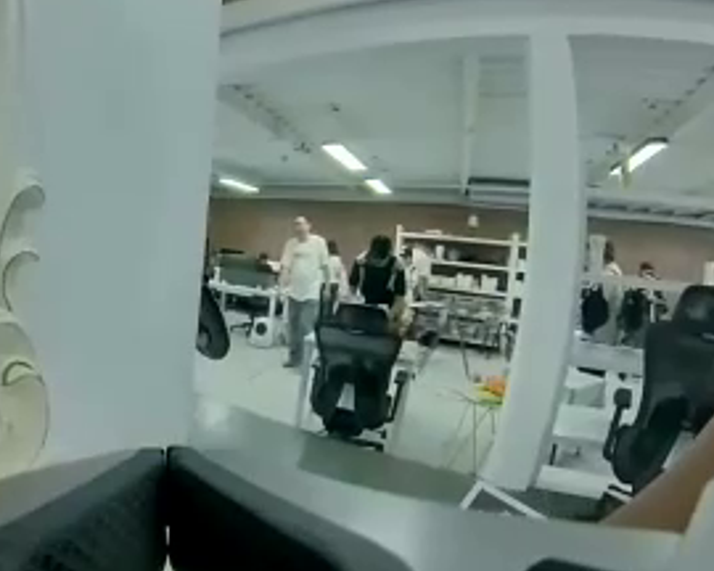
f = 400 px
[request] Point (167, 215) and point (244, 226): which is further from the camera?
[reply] point (244, 226)
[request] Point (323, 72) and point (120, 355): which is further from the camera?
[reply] point (323, 72)
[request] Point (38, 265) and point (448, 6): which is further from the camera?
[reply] point (448, 6)
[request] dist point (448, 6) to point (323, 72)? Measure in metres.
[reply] approx. 1.14 m
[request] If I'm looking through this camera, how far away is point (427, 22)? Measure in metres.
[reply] approx. 2.46 m
